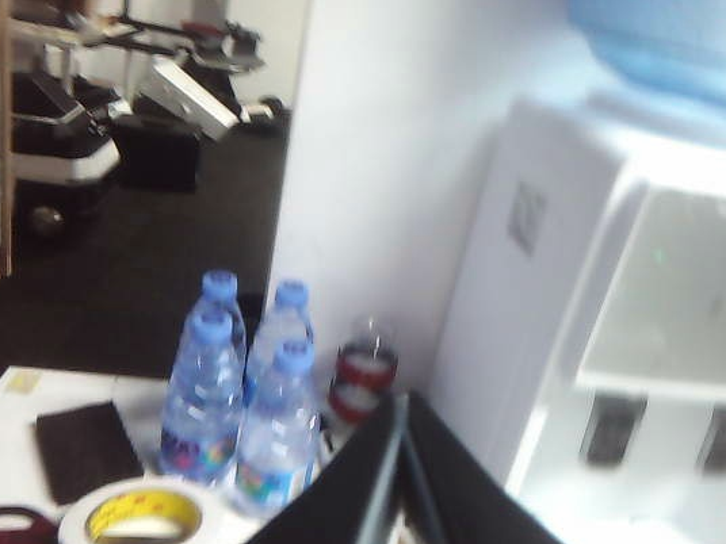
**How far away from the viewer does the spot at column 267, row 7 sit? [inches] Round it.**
191 in

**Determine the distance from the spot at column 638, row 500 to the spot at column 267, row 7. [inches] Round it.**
194 in

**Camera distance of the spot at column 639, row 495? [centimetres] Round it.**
58 cm

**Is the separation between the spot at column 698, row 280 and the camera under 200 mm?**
No

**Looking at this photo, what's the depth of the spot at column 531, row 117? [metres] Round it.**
0.54 m

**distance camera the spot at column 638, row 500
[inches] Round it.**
23 in

